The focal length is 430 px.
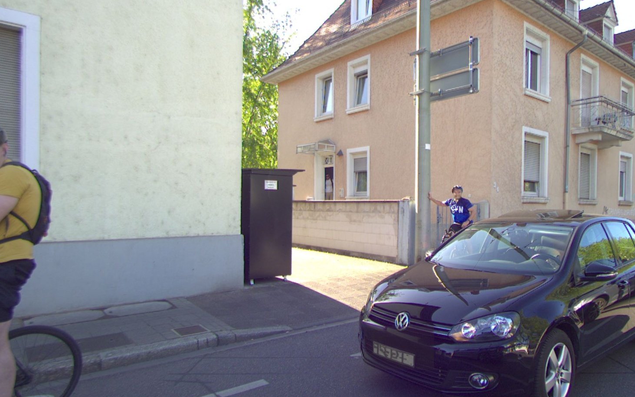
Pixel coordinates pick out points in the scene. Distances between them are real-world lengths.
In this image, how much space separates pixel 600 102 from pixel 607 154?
2.08 m

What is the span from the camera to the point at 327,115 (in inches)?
705

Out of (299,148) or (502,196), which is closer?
(502,196)

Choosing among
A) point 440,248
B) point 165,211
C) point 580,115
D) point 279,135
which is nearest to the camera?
point 440,248

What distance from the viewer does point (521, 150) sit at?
41.7 feet

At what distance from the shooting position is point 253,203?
24.7ft

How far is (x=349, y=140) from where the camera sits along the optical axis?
663 inches

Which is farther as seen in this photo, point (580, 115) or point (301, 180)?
point (301, 180)

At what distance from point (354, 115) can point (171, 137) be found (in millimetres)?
10795

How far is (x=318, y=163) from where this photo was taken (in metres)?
18.7

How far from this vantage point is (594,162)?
16287 mm

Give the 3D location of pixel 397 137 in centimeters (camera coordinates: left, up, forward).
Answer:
(-278, 201, 1475)

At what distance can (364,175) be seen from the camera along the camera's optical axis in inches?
666

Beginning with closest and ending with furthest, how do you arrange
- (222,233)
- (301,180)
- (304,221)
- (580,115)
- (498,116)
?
(222,233) → (498,116) → (304,221) → (580,115) → (301,180)

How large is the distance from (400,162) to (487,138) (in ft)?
11.1

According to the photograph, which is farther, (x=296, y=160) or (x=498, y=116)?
(x=296, y=160)

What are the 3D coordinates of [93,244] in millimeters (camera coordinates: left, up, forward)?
(2996, -605, 6010)

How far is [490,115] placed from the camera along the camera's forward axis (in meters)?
11.9

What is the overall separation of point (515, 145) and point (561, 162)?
9.83 feet

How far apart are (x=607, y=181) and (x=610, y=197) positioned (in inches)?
27.9

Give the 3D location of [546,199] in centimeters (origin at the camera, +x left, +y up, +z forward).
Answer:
(-743, -2, 1348)

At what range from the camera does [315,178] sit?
61.3 ft

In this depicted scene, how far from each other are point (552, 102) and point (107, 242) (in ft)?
45.0
